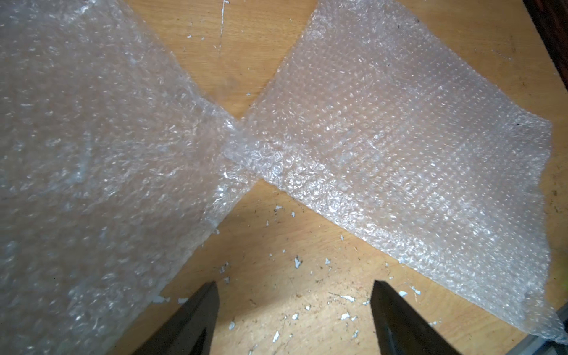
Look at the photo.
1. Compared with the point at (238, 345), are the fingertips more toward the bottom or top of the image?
The fingertips are nearer the top of the image than the point at (238, 345).
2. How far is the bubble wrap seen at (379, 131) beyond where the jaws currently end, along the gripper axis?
About 161 mm, forward only.
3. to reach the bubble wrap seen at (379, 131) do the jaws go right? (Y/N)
Y
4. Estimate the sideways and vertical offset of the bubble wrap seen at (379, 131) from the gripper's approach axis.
Go 104 mm to the right and 30 mm up.
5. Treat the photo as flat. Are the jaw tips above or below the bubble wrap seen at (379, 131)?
The jaw tips appear below the bubble wrap seen at (379, 131) in the photo.
